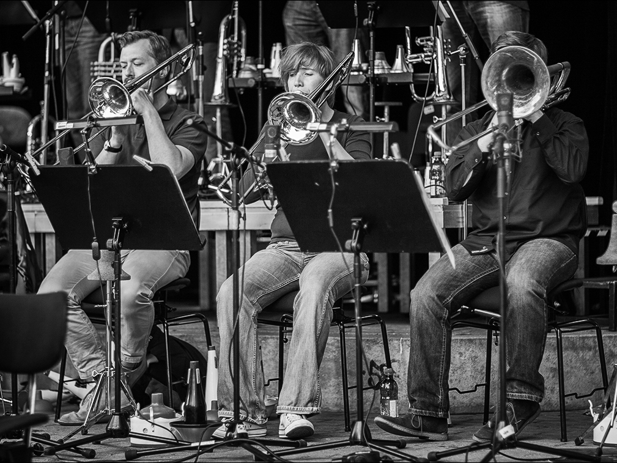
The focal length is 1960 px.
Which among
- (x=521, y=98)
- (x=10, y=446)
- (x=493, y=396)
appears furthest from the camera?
(x=493, y=396)

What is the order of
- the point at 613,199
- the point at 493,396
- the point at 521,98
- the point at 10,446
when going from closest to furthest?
the point at 10,446
the point at 521,98
the point at 493,396
the point at 613,199

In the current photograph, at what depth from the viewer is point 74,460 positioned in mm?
7266

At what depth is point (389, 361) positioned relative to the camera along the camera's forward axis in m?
8.37

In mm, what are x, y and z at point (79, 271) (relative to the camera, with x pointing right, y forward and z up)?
(-1023, 8731, -177)

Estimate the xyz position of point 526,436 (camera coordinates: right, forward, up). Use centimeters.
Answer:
(89, 799, -84)

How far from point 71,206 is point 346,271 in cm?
115

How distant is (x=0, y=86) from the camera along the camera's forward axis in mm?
12775

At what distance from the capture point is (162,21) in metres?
11.8

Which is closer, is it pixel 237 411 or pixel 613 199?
pixel 237 411

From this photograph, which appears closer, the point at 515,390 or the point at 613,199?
the point at 515,390

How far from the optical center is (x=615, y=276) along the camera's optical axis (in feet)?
32.5

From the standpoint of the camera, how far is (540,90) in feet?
23.9

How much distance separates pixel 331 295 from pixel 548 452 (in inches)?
59.9

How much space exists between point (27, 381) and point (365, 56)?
2.90m

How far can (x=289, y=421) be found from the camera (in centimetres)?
760

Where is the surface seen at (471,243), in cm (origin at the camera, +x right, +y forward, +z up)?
(67, 808, -5)

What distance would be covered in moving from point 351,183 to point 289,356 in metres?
1.49

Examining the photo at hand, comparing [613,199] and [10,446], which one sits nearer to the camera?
[10,446]

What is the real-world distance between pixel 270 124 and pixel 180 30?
594 cm

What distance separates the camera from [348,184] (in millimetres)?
6574

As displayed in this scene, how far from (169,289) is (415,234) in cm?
230

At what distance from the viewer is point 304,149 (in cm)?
847
